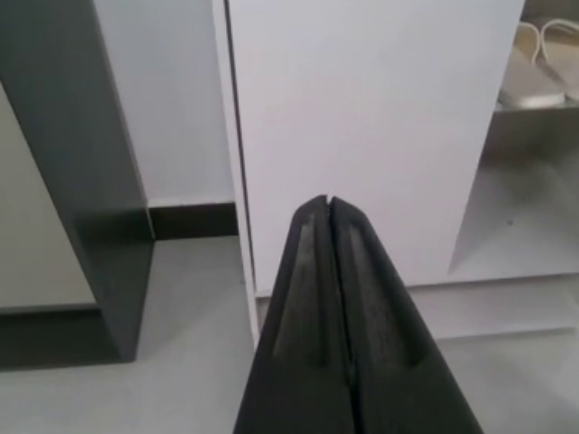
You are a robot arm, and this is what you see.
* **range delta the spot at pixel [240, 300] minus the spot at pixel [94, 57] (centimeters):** 14.2
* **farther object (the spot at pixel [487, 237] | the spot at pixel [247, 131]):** spot at pixel [487, 237]
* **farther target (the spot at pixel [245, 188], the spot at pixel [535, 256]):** spot at pixel [535, 256]
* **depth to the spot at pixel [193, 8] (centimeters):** 63.3
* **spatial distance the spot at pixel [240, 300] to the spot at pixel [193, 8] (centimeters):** 40.9
